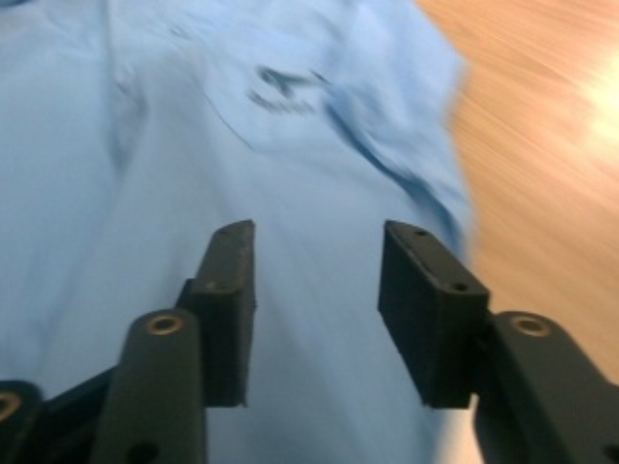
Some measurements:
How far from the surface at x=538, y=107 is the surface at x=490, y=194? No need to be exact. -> approx 0.08 m
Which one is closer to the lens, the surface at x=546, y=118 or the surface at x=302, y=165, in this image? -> The surface at x=302, y=165 is the nearer one.
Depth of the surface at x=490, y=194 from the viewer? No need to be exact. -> Somewhere near 0.23 m.
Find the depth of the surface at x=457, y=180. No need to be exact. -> Looks like 0.23 m.
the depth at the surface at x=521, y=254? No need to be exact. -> Its depth is about 0.22 m.
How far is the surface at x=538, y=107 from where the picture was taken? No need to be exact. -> About 0.27 m.
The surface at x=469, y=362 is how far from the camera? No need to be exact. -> It's about 0.08 m away.
